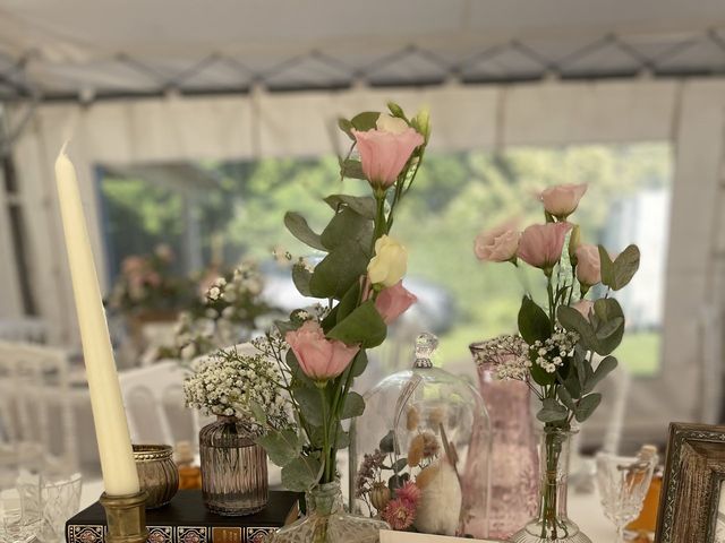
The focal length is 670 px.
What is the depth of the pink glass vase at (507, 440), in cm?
111.7
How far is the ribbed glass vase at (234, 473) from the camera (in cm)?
86.7
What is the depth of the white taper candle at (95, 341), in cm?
61.5
